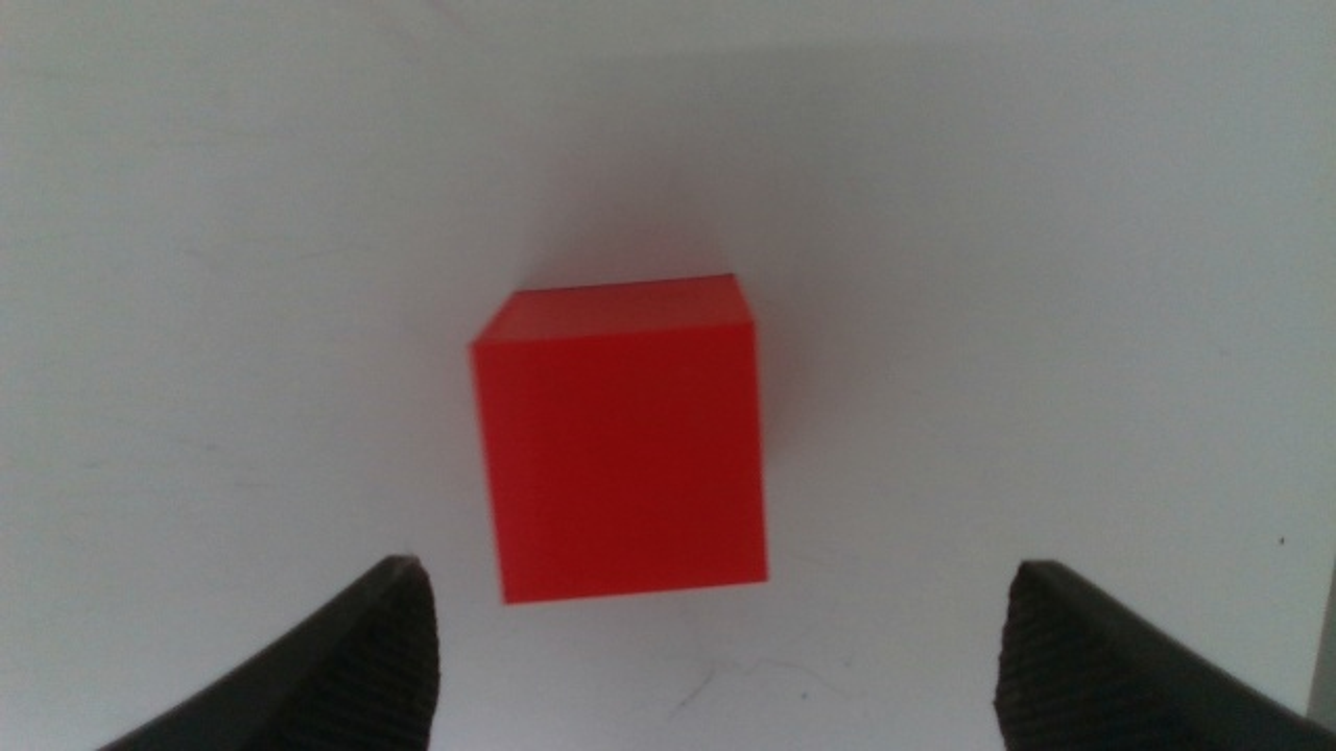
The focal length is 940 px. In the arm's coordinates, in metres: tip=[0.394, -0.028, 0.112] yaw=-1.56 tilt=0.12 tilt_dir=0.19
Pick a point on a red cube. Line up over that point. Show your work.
Red cube: at (621, 441)
Going straight down, the gripper lands at: (713, 493)
Error right in the image ≈ -0.016 m
Error up in the image ≈ 0.010 m
Image right, in the arm's axes = (cos(yaw), sin(yaw)) = (cos(-1.56), sin(-1.56)) = (0.011, -1.000)
Image up, in the arm's axes = (-sin(yaw), cos(yaw)) = (1.000, 0.011)
Move = error right × image right + error up × image up = -0.016 × (0.011, -1.000) + 0.010 × (1.000, 0.011) = (0.010, 0.016) m
Target = tip + move = (0.394, -0.028) + (0.010, 0.016) = (0.404, -0.012) m
Distance to move = √(0.010² + 0.016²) = 0.019 m
Lined up before the move (within 0.02 m)? 0.019 < 0.02, so yes
